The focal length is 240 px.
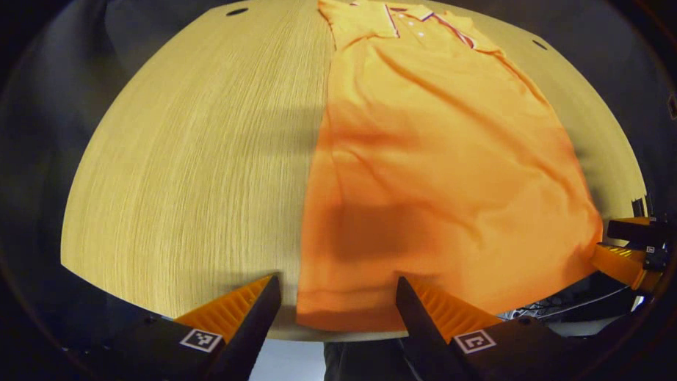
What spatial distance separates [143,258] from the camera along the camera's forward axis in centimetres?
15.9

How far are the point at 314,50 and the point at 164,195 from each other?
0.27 metres

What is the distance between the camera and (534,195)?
17.4 centimetres

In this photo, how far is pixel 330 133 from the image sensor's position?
8.11 inches

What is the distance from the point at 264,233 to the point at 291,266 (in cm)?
3.6

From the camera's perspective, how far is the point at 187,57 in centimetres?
28.2

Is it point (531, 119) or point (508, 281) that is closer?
point (508, 281)

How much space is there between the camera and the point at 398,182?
18.6cm

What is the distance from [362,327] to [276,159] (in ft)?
0.56

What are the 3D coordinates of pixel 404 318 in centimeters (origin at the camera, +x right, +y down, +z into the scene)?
(4.1, 9.2, 12.4)

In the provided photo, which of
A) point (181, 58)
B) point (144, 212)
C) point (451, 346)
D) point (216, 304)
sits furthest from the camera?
point (181, 58)

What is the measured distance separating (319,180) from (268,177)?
4.4 cm

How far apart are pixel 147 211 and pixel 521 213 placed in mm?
363

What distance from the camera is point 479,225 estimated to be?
0.551 feet

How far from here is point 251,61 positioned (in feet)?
0.85

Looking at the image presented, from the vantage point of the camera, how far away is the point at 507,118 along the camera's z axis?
0.21 meters

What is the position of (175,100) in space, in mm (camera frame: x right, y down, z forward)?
(-218, -134, 236)

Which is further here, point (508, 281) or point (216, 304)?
point (508, 281)

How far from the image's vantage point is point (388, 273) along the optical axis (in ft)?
0.52

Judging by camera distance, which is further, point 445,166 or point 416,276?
point 445,166

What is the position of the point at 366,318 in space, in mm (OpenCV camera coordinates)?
(20, 105, 146)

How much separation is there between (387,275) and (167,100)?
1.148ft

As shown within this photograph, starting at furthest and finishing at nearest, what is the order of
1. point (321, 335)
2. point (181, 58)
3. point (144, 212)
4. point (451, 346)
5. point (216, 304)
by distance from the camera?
point (181, 58), point (144, 212), point (321, 335), point (216, 304), point (451, 346)
